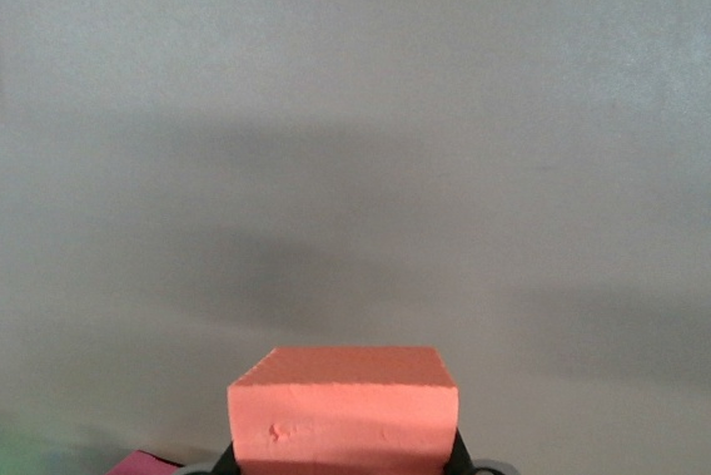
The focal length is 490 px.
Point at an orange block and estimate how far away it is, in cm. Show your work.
Pixel: (343, 431)
Endpoints: (234, 450), (450, 450)
Apparent size = 450 - 234 = 216 px
Actual size ~ 5.5 cm
Distance = focal length * actual size / apparent size = 490 * 5.5 / 216 = 12.5 cm
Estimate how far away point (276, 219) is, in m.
0.36
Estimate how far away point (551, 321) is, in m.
0.35
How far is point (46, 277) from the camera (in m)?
0.42
